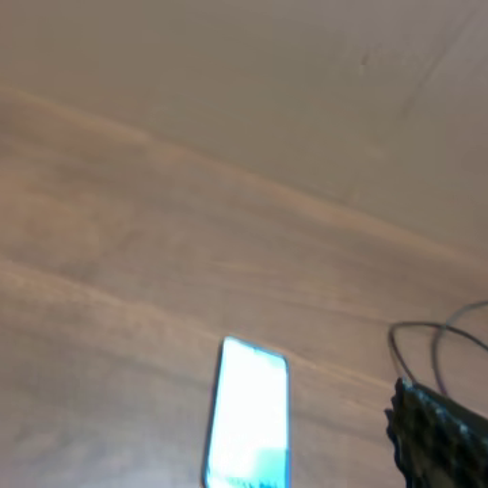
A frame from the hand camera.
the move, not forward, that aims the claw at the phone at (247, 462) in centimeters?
right by 5 centimetres, then down by 27 centimetres
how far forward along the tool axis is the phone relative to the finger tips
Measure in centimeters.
19 centimetres
